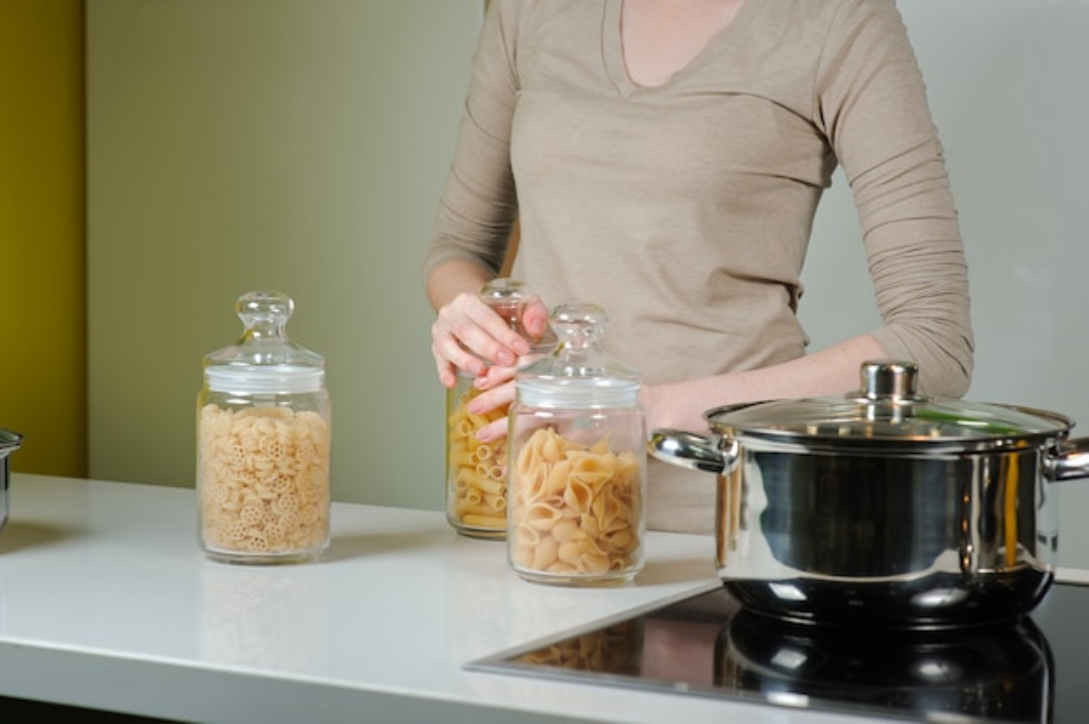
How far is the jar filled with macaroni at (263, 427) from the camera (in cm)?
219.8
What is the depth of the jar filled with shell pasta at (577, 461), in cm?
212.7
